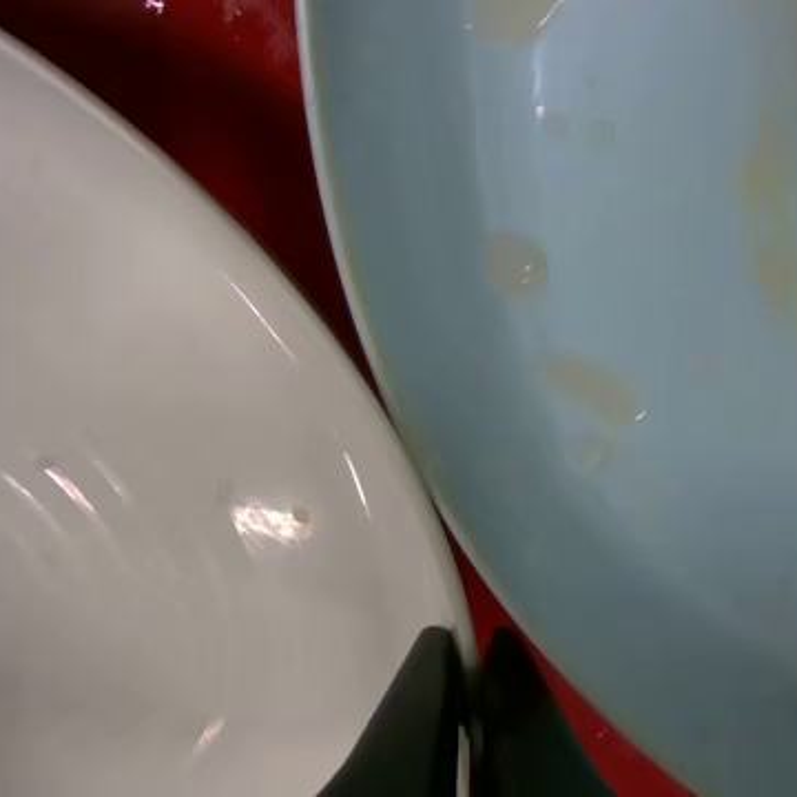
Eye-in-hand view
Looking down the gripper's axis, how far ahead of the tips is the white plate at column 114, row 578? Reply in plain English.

Ignoring sideways offset, the white plate at column 114, row 578 is ahead of the fingertips along the gripper's pointing direction by 2.0 cm.

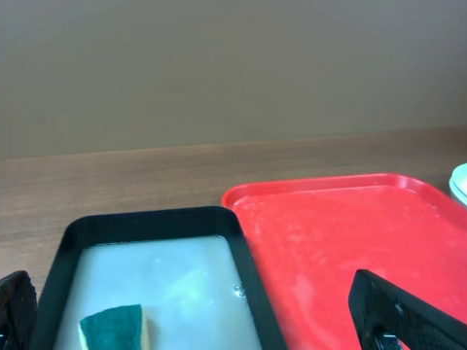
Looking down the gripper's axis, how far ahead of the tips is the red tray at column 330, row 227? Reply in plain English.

Ignoring sideways offset, the red tray at column 330, row 227 is ahead of the fingertips along the gripper's pointing direction by 25.4 cm.

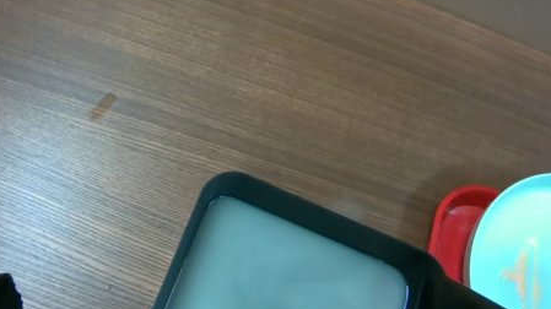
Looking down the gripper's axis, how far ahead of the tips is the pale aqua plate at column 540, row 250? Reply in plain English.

Ignoring sideways offset, the pale aqua plate at column 540, row 250 is ahead of the fingertips along the gripper's pointing direction by 19.2 cm.

